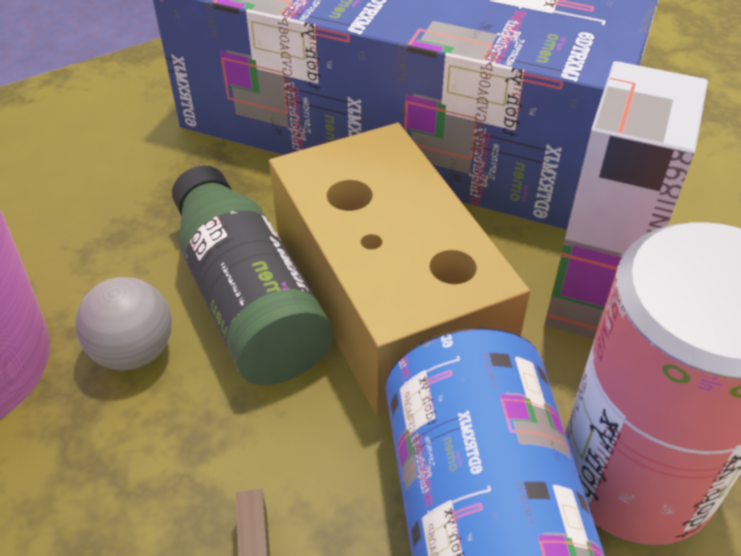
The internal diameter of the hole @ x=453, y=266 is 2.1 centimeters.
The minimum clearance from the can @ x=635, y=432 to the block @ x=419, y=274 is 4.1 centimeters.
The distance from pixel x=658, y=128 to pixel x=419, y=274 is 11.4 centimeters.
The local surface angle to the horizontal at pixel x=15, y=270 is 88°.
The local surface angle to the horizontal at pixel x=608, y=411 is 90°.
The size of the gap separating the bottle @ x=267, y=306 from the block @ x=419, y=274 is 0.5 centimeters.
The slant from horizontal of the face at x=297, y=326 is 90°.
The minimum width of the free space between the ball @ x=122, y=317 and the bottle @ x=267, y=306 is 1.6 centimeters.
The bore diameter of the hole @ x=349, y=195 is 2.2 centimeters.
